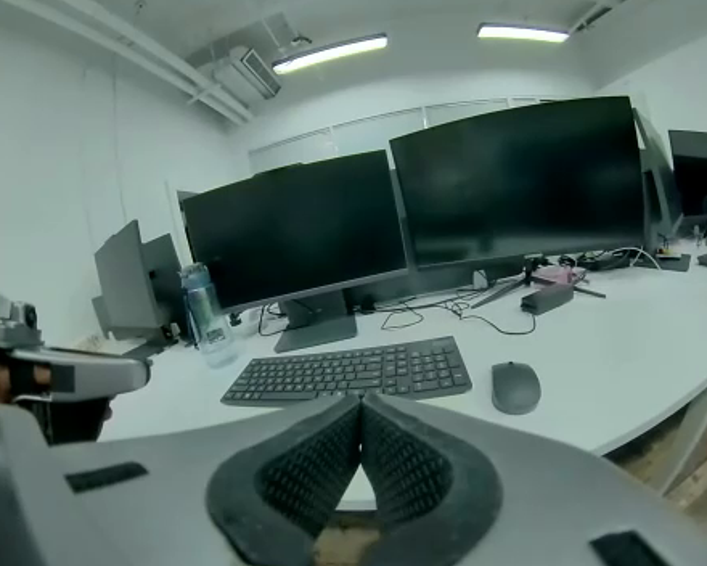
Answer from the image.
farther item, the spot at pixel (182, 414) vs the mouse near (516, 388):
the spot at pixel (182, 414)
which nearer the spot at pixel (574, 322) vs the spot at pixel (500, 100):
the spot at pixel (574, 322)
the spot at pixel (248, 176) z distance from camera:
10 feet
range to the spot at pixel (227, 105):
8 feet
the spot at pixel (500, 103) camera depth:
8 feet
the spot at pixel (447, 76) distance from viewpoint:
8 feet
